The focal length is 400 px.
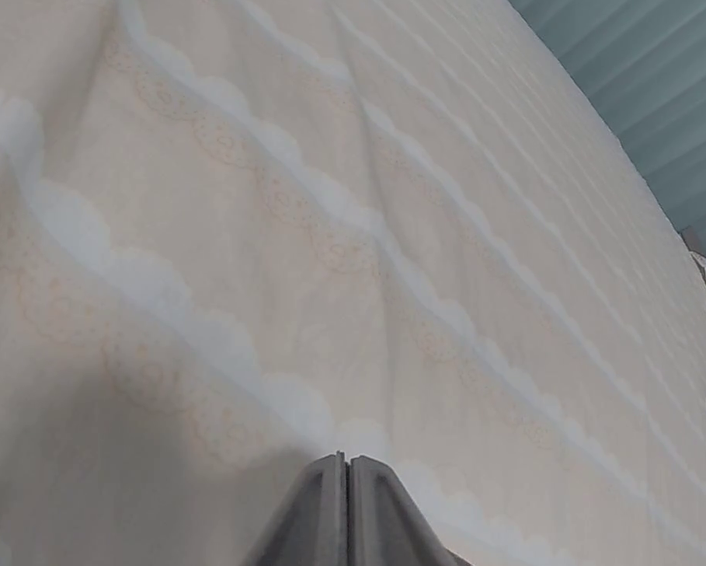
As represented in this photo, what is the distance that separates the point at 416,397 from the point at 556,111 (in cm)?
54.6

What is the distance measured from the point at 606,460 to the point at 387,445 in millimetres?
194

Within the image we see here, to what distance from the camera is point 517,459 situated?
6.86 inches

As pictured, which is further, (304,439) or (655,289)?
(655,289)

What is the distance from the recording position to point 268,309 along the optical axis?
125 millimetres

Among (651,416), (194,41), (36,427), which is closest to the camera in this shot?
(36,427)

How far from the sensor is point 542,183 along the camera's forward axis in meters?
0.334

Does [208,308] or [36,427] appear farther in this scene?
[208,308]

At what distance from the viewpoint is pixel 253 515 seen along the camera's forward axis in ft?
0.323

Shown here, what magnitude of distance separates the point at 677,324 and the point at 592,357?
424 mm

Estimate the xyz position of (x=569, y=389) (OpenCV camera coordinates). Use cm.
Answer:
(13.3, 6.6, 22.7)

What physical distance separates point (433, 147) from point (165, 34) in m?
0.159

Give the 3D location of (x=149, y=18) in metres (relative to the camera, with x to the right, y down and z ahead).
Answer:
(-0.086, -0.110, 0.137)

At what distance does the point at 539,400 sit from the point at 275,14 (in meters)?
0.255

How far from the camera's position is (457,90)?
298 millimetres

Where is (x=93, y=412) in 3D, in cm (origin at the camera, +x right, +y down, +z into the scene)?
(-6.2, 3.2, 8.4)

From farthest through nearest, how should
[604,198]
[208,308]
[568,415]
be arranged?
[604,198]
[568,415]
[208,308]

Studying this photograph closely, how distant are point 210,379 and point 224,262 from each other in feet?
0.119

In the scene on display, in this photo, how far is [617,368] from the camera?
28.9 cm

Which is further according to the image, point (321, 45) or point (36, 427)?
point (321, 45)

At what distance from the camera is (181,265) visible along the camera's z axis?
0.112 metres

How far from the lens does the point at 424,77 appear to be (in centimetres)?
27.1

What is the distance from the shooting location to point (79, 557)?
69 mm
